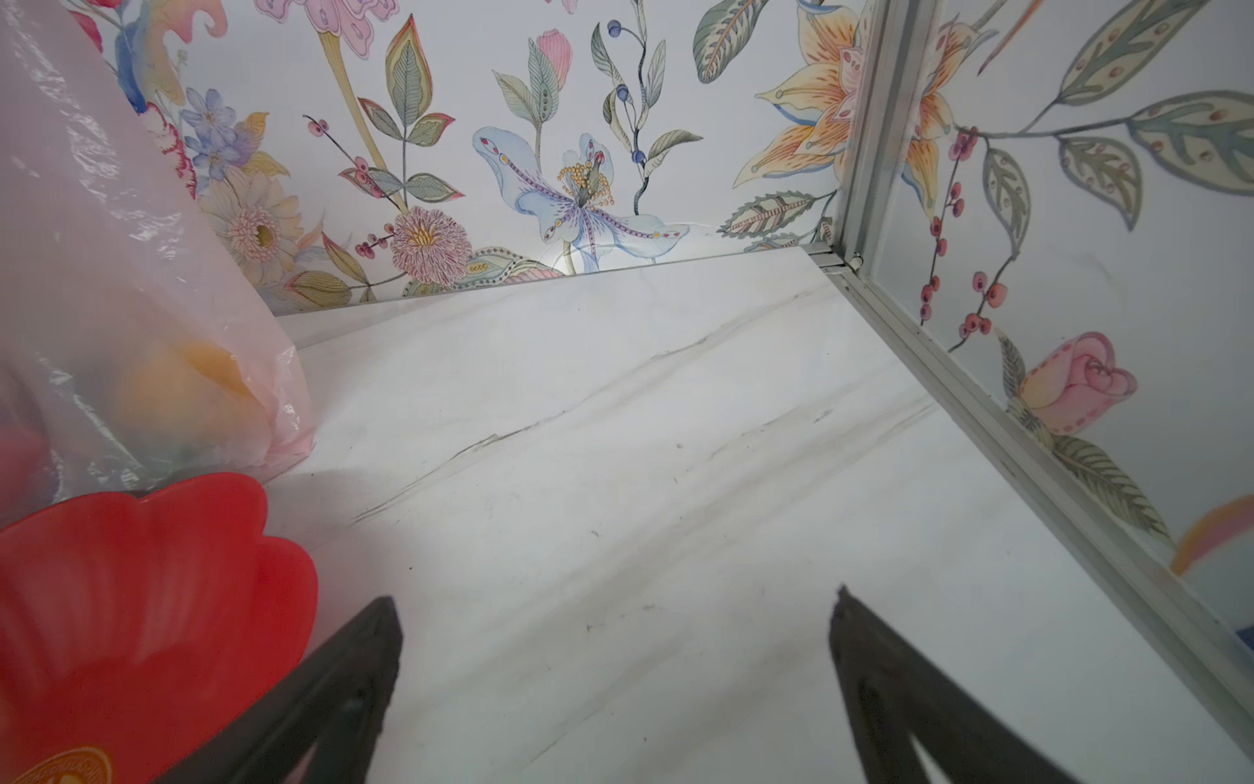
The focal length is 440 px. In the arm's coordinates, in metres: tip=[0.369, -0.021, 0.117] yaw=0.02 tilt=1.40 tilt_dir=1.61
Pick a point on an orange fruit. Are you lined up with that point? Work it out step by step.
Orange fruit: pixel (192, 384)
Spot straight below the gripper: (647, 780)
Error right in the picture ≈ -0.283 m
Error up in the picture ≈ 0.180 m
Picture right, in the arm's axes = (cos(yaw), sin(yaw)) = (cos(0.02), sin(0.02)) = (1.000, 0.020)
Picture up, in the arm's axes = (-sin(yaw), cos(yaw)) = (-0.020, 1.000)
Move = error right × picture right + error up × picture up = -0.283 × (1.000, 0.020) + 0.180 × (-0.020, 1.000) = (-0.287, 0.174) m
New position = tip + move = (0.369, -0.021) + (-0.287, 0.174) = (0.082, 0.153) m
Distance to move = √((-0.287)² + 0.174²) = 0.336 m
Lined up (within 0.02 m)? 0.336 ≥ 0.02, so no
